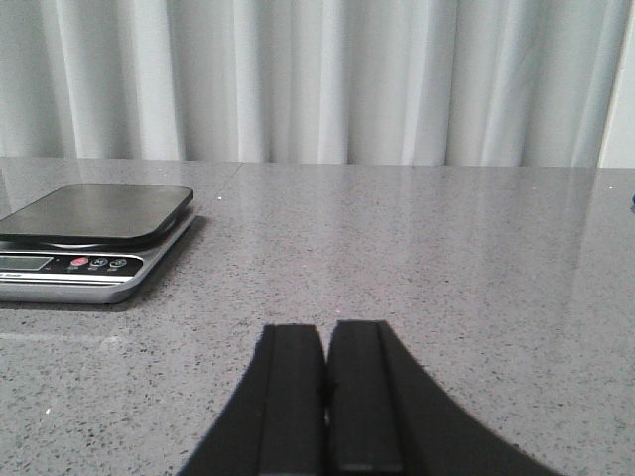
camera range gap the point at (173, 419) over the point at (311, 434) (inches) = 6.8
depth to the point at (211, 265) (inches) = 16.4
the point at (444, 321) depth value (inches) = 13.3
camera distance the point at (257, 143) minus the point at (178, 345) (inches) = 19.0
depth reading for the point at (286, 401) (inches) = 3.3
direct distance the point at (211, 265)–the point at (257, 143) (inches) = 16.1
dist the point at (173, 419) to the point at (311, 434) (inches) = 7.7
